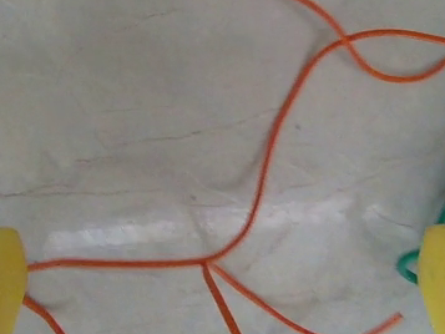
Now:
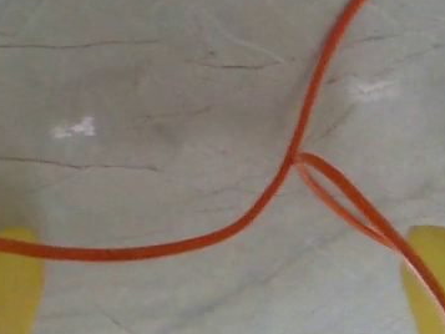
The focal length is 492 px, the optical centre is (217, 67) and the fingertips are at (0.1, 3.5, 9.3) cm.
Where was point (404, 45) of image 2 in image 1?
[318, 190]
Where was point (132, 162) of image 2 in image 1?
[140, 269]
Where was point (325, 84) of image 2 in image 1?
[265, 216]
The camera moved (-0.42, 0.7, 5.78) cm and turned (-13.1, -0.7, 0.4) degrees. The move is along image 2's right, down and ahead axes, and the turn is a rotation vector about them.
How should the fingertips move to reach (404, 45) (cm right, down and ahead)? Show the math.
Match in image 1: (318, 190)
Lens distortion: small
With the camera's turn undone = (318, 190) rotated by (13.1, 0.7, -0.4) degrees = (322, 74)
Disparity in x = 322 − 404 = -82 px
Pixels from centre = 322 − 217 = 105 px
Depth = (focal length × move right − pixels from centre × move ahead) ÷ disparity = (492 × (-0.42) − 105 × 5.78) ÷ (-82) = (-206.64 − 606.9) ÷ (-82) = -813.54 ÷ (-82) = 9.9 cm
Right of the camera = (x − centre x) × depth ÷ focal length = (404 − 217) × 9.9 ÷ 492 = 3.8 cm
Down from the camera = (y − centre y) × depth ÷ focal length = (45 − 67) × 9.9 ÷ 492 = -0.4 cm
From the fingertips = (right, down, depth) − fingertips = (3.8, -0.4, 9.9) − (0.1, 3.5, 9.3) = (3.7, -3.9, 0.6) cm
Between the fingers? no
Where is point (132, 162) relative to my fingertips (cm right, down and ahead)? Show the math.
Match in image 1: (140, 269)
Lens distortion: small
With the camera's turn undone = (140, 269) rotated by (13.1, 0.7, -0.4) degrees = (152, 147)
Disparity in x = 152 − 132 = 20 px
Pixels from centre = 152 − 217 = -65 px
Depth = (focal length × move right − pixels from centre × move ahead) ÷ disparity = (492 × (-0.42) − (-65) × 5.78) ÷ 20 = (-206.64 − (-375.7)) ÷ 20 = 169.06 ÷ 20 = 8.5 cm
Right of the camera = (x − centre x) × depth ÷ focal length = (132 − 217) × 8.5 ÷ 492 = -1.5 cm
Down from the camera = (y − centre y) × depth ÷ focal length = (162 − 67) × 8.5 ÷ 492 = 1.6 cm
From the fingertips = (right, down, depth) − fingertips = (-1.5, 1.6, 8.5) − (0.1, 3.5, 9.3) = (-1.6, -1.9, -0.8) cm
Between the fingers? no
